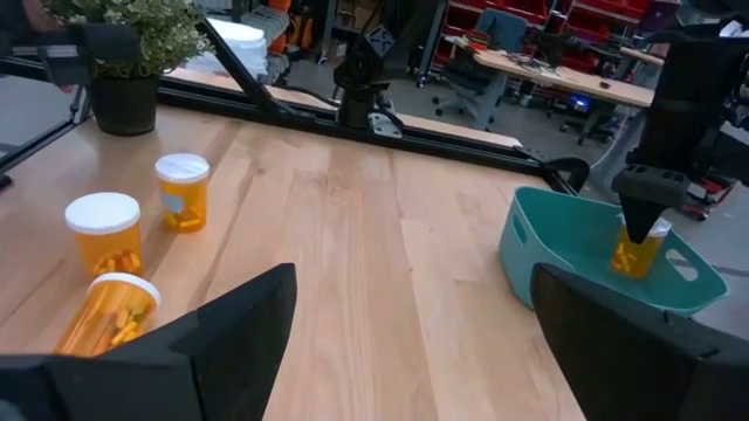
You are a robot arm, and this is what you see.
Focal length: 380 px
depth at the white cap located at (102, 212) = 272 millimeters
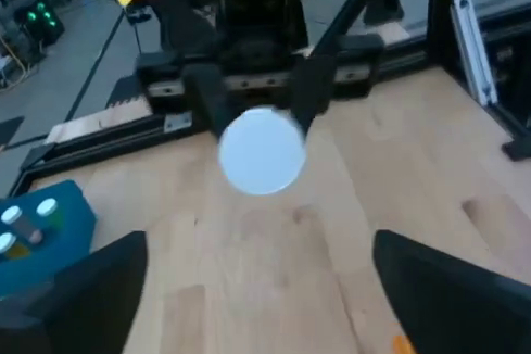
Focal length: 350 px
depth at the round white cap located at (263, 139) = 182 millimeters
